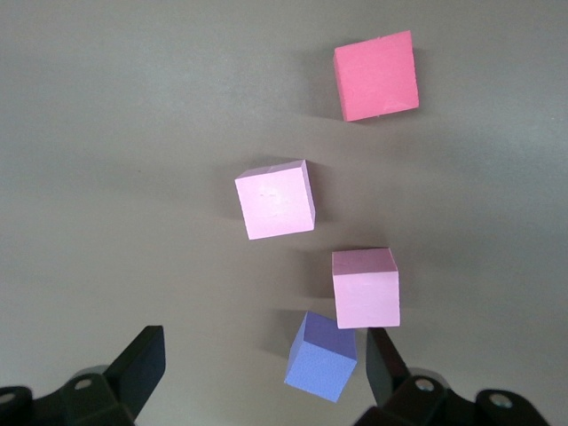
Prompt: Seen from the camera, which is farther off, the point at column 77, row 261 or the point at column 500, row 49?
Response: the point at column 77, row 261

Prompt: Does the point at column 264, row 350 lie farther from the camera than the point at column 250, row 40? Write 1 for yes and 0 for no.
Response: 1

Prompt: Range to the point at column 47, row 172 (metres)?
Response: ~0.399 m

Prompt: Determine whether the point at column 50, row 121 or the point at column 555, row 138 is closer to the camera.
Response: the point at column 555, row 138

